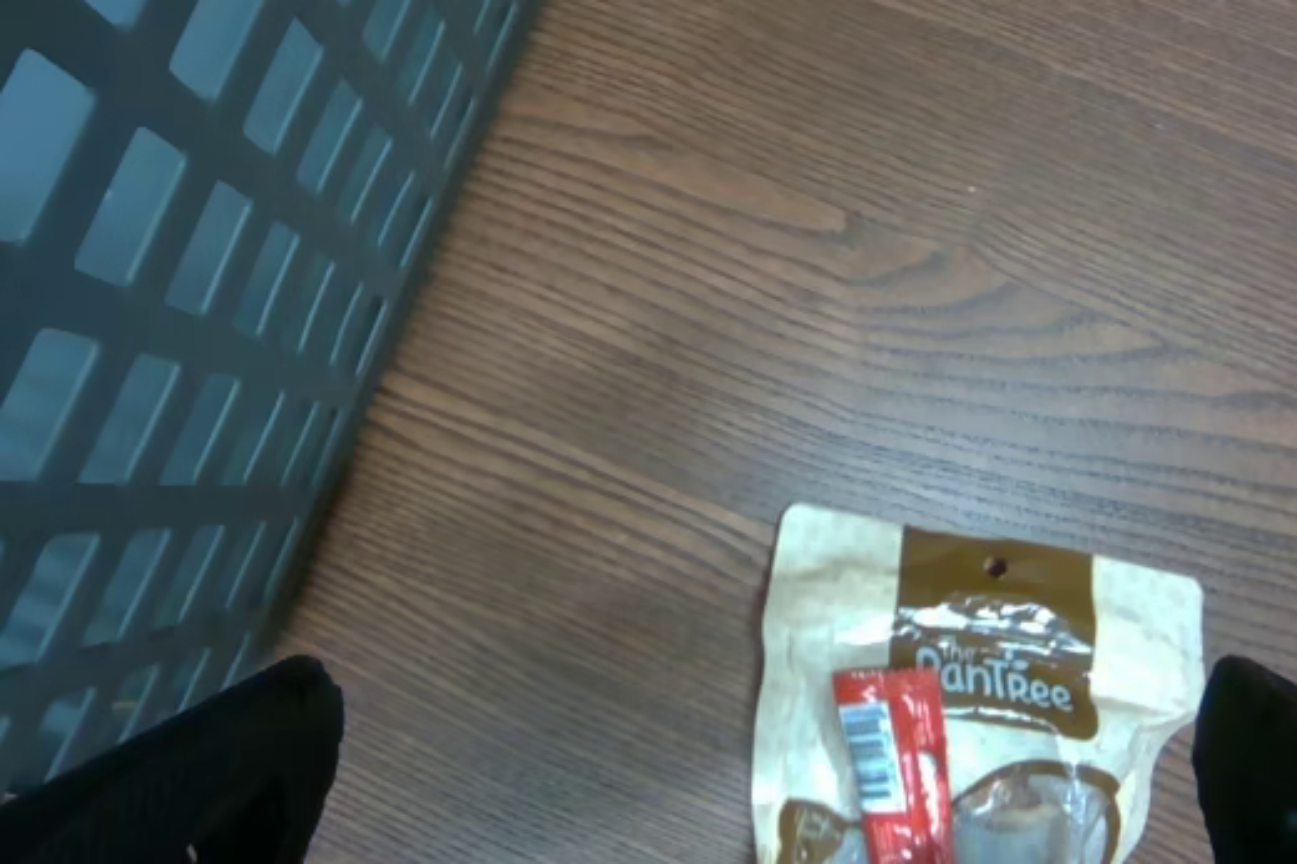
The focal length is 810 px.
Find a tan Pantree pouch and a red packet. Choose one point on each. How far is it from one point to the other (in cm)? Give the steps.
Tan Pantree pouch: pixel (1054, 631), depth ~ 28.6 cm
Red packet: pixel (887, 700), depth ~ 27.8 cm
Difference across the image ~ 6.4 cm
Depth difference = 28.6 - 27.8 = 0.8 cm
Total distance = sqrt(difference across the image**2 + depth difference**2) = sqrt(6.4**2 + 0.8**2) = 6.4 cm
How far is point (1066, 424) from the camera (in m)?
0.307
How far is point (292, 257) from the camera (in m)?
0.199
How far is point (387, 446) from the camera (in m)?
0.299
